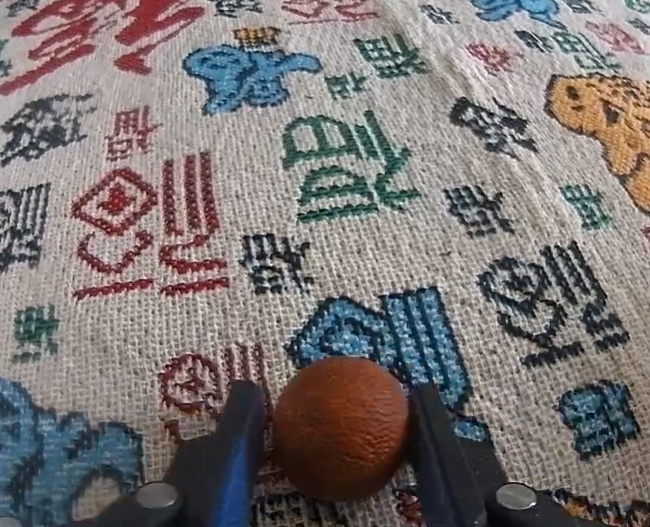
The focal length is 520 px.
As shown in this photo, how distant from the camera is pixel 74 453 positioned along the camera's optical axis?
0.118m

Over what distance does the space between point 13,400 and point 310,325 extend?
3.49 inches

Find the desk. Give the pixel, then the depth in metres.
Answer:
(422,111), 0.199 metres

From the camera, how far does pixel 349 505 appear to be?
0.369ft

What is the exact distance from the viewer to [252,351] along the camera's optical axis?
0.450 feet

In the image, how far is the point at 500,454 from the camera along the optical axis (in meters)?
0.119

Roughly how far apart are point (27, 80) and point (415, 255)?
21.0 cm

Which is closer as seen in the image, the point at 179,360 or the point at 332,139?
the point at 179,360

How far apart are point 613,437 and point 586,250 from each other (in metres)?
0.064

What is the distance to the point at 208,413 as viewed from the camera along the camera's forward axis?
0.414 ft

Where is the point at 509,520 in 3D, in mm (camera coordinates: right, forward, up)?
(29, 71, -40)

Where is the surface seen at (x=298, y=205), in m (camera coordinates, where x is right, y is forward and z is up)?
(-0.009, 0.169, 0.019)

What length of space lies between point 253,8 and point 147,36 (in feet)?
0.196

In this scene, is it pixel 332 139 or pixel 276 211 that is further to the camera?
pixel 332 139

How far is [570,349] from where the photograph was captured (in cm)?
13.6

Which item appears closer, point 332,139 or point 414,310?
point 414,310

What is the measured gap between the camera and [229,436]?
9.5 cm

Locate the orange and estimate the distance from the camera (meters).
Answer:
[342, 427], 0.101 meters

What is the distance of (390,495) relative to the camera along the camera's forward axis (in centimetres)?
11.4
